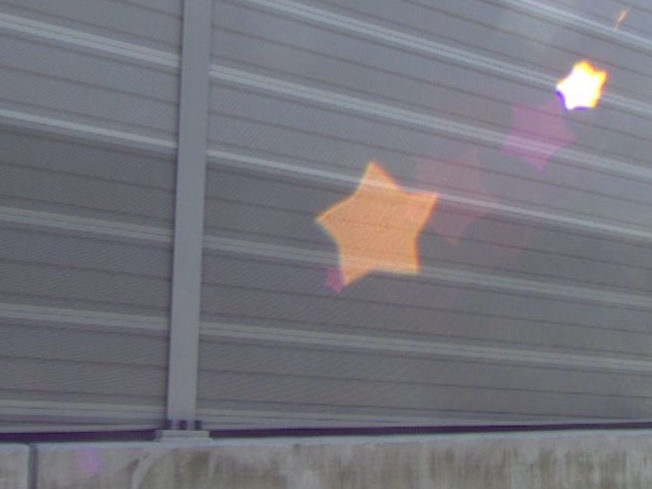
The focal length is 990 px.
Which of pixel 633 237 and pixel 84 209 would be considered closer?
pixel 84 209

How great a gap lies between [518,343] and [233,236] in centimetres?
251

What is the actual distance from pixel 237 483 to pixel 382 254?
185cm

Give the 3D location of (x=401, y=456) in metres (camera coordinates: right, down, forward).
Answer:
(0.49, 1.33, 6.45)

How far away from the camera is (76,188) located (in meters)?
5.45

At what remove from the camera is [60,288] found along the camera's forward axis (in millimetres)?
5318

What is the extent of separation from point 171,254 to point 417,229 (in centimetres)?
194

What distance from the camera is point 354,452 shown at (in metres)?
6.22

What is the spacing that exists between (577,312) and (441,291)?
1.42m

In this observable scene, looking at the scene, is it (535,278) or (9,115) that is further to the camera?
(535,278)

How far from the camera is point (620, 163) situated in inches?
325

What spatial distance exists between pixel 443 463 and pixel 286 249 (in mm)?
1774

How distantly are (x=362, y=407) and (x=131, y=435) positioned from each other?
1726 millimetres

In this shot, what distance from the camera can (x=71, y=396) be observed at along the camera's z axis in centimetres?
532

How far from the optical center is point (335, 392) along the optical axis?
6.40m

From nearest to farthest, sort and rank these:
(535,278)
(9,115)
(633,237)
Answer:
(9,115) → (535,278) → (633,237)

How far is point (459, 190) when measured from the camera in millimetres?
7171

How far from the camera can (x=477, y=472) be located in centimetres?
682

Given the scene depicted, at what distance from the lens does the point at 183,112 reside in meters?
5.85

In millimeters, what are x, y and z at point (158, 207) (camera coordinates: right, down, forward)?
(-977, -203, 5715)

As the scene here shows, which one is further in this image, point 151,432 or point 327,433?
point 327,433

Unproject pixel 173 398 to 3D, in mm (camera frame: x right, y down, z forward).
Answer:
(-894, 857, 5659)

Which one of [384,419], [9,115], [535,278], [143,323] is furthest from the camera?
[535,278]
